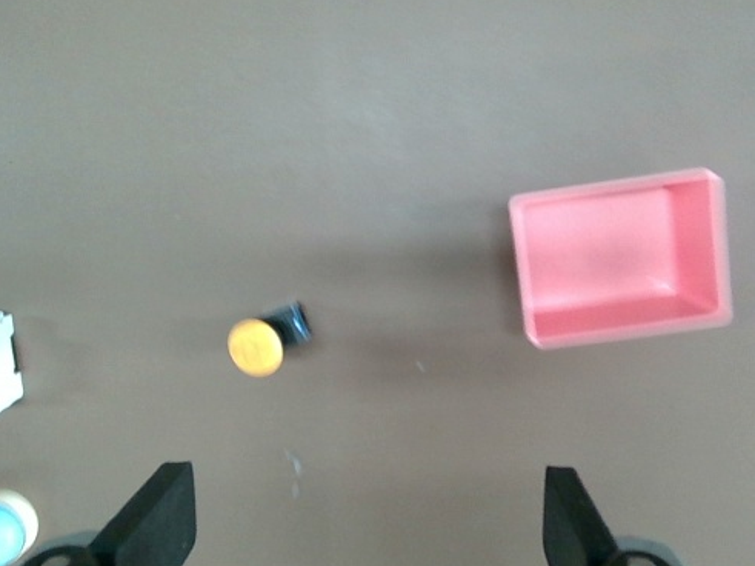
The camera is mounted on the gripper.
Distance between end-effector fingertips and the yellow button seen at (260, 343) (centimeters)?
29.9 cm

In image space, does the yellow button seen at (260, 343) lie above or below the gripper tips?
above

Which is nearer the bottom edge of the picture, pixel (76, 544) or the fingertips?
pixel (76, 544)

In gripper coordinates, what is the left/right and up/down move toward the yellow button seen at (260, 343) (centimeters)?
10.1 cm to the left, 3.1 cm down

